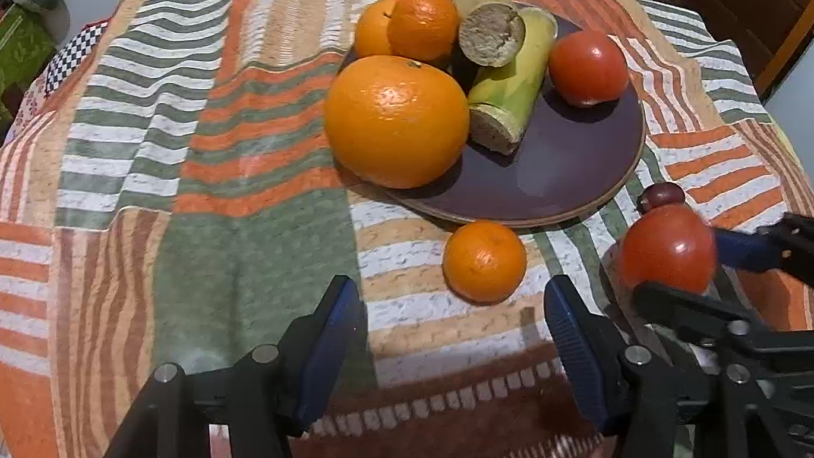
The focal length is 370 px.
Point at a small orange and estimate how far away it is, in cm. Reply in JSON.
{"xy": [483, 260], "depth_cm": 13.9}
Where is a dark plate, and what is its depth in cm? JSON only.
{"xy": [572, 160], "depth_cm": 19.9}
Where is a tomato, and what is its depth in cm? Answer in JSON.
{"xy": [586, 63], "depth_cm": 19.1}
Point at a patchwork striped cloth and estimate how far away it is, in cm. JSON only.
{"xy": [173, 209], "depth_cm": 15.8}
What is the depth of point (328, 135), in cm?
15.0
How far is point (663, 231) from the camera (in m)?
0.129
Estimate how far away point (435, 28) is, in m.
0.162
